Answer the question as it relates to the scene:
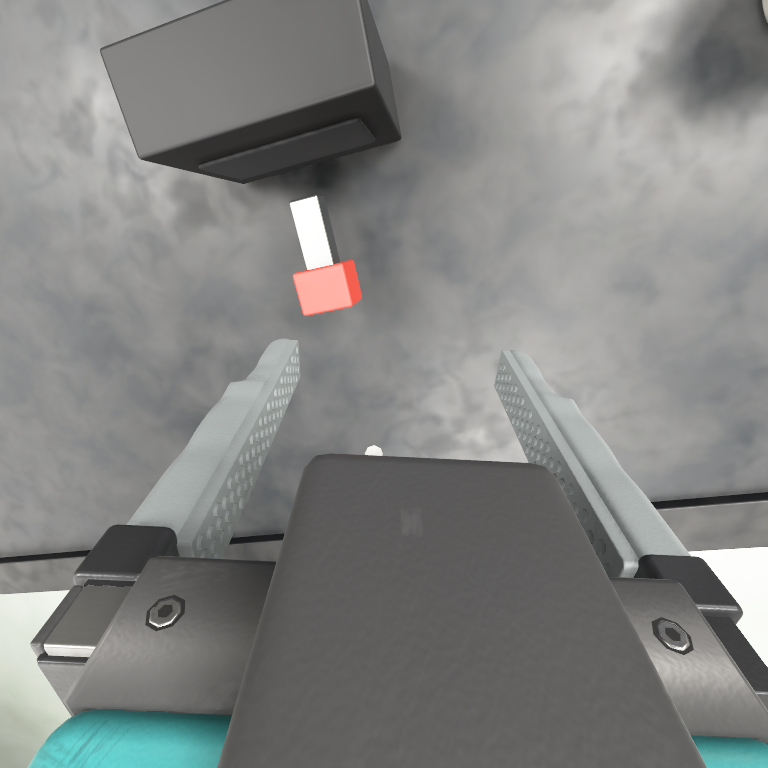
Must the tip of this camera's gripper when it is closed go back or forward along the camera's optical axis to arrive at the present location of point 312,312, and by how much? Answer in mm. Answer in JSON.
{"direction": "forward", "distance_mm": 110}

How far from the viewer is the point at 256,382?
0.129 meters

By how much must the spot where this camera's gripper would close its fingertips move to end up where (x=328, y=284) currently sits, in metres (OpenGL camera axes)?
(-0.043, 0.057, -0.102)

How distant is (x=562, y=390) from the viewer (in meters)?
0.347

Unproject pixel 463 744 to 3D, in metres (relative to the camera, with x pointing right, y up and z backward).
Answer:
(0.005, -0.023, -0.026)

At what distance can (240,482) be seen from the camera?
0.336ft

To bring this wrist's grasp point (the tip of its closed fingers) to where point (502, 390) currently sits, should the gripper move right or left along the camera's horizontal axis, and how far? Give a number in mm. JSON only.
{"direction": "right", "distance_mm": 40}

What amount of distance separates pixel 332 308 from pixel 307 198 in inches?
2.78

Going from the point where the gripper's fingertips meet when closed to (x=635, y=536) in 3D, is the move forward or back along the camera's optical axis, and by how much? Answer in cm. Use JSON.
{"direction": "back", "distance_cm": 8.7}

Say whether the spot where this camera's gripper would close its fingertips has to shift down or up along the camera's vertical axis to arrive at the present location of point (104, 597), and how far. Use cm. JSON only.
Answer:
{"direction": "down", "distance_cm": 4.2}

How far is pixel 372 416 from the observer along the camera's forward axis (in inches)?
14.98

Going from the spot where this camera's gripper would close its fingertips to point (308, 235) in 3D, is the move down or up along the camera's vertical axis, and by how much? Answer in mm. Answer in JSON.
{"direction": "up", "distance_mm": 89}

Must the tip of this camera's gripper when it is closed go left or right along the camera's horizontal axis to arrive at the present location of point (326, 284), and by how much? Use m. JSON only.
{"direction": "left", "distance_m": 0.044}

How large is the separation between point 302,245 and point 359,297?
5.3 centimetres

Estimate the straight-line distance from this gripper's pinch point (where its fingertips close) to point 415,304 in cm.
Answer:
18.1

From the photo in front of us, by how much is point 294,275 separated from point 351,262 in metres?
0.043

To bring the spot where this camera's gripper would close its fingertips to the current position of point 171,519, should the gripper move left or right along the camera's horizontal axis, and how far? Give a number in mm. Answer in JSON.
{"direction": "left", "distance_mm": 48}

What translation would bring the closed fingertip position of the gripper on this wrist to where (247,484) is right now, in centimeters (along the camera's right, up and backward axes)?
(-4.1, -3.5, 6.3)

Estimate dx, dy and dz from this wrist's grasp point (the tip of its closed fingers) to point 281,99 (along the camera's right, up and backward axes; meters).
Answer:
(-0.055, 0.127, -0.027)

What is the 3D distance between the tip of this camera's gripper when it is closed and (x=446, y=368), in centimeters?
19.2
